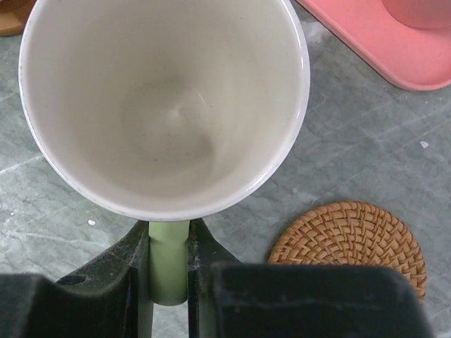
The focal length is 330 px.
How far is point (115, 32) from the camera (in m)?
0.11
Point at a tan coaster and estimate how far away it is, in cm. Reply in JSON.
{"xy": [3, 17], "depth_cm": 18.5}
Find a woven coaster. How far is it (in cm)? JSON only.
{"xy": [346, 234], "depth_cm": 20.7}
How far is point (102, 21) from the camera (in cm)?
10.4
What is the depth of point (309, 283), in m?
0.03
